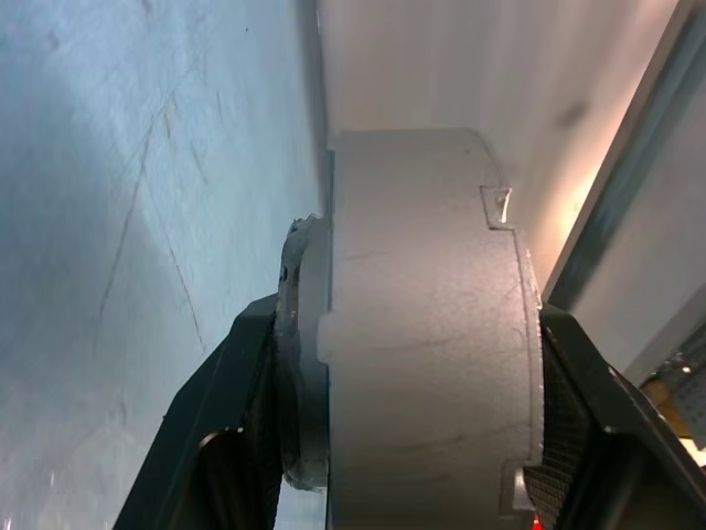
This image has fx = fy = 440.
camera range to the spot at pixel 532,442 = 63 millimetres
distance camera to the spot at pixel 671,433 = 59 millimetres
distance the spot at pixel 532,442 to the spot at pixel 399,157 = 53 millimetres
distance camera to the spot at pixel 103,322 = 132 millimetres
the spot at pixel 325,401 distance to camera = 73 millimetres
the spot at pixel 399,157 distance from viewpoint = 82 millimetres
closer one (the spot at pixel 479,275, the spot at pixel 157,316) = the spot at pixel 479,275
